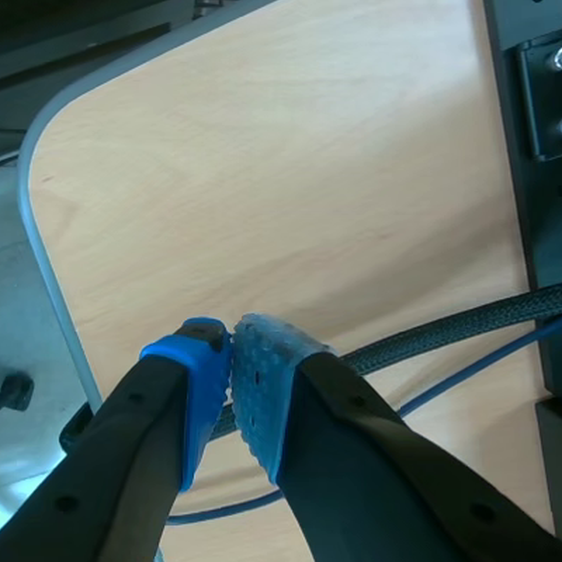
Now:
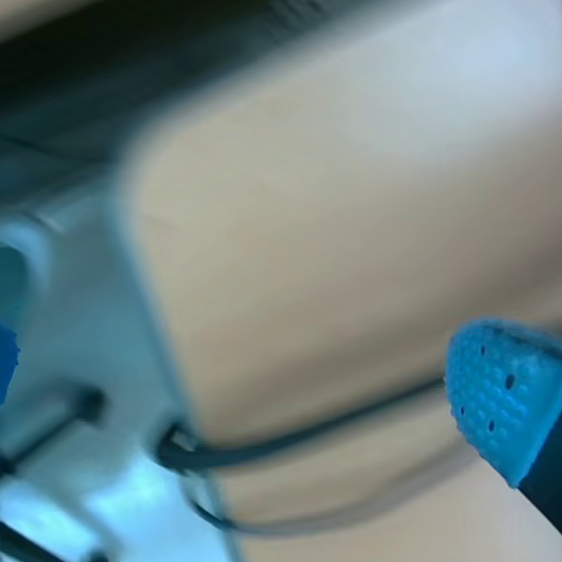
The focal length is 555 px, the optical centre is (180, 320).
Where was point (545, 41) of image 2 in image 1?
[445, 24]
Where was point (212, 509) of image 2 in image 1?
hidden
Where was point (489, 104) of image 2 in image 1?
[393, 85]
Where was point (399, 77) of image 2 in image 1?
[306, 54]
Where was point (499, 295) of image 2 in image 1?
[402, 277]
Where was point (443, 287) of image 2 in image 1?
[349, 269]
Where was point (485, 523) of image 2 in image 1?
hidden
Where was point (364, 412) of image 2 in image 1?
hidden
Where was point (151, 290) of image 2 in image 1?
[52, 272]
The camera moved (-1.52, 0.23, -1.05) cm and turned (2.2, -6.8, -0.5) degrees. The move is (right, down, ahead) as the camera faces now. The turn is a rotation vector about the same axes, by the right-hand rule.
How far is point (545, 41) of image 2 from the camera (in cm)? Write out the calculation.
Same point in image 1: (445, 24)
Lens distortion: too large to triangulate
Depth ≈ 25.5 cm
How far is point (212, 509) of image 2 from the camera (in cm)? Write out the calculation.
Same point in image 1: hidden, so can't triangulate
Depth ≈ 32.9 cm
